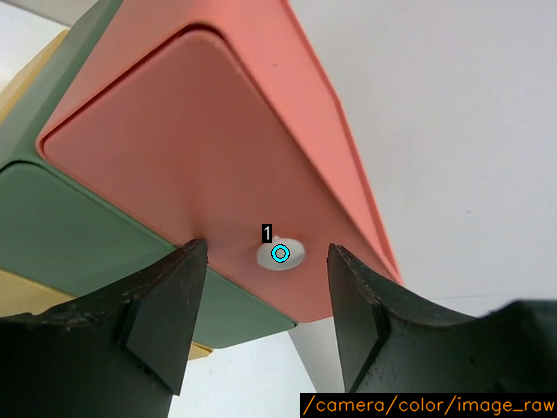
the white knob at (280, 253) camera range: 15.3 centimetres.
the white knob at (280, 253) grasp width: 2.2 centimetres.
